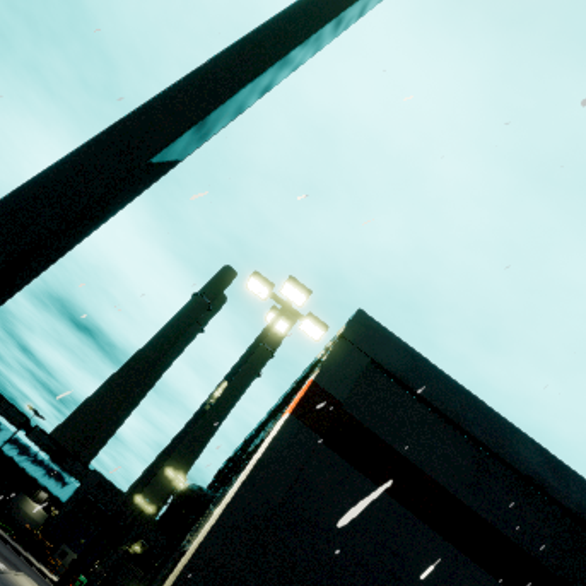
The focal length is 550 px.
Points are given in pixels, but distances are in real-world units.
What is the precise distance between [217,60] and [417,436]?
1306 cm

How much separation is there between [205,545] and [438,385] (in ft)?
22.0

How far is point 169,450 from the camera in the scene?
40.1 ft

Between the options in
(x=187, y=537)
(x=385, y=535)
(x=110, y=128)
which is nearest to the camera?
(x=110, y=128)

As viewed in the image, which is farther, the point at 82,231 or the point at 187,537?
the point at 187,537

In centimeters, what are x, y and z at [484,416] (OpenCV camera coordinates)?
(496, 312, 1428)

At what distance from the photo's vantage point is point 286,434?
42.0 ft

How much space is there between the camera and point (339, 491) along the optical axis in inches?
503

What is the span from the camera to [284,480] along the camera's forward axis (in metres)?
12.4

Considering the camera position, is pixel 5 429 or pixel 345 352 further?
pixel 5 429

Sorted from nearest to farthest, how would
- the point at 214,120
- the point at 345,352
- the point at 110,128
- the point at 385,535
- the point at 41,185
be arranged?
the point at 41,185 → the point at 110,128 → the point at 214,120 → the point at 385,535 → the point at 345,352

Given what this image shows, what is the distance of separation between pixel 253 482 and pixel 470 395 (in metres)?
6.08

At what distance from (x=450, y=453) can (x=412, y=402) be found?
1.50m

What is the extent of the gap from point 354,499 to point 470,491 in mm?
3022

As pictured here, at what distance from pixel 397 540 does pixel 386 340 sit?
4617mm

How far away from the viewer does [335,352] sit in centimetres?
1401

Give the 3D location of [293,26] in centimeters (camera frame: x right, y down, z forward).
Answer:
(0, -113, 223)

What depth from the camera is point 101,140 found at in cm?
173

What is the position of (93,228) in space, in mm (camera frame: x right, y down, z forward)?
(-634, -212, 1755)

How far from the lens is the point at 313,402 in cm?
1330

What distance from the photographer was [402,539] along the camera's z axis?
12.7 meters

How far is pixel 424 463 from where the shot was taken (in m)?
13.6
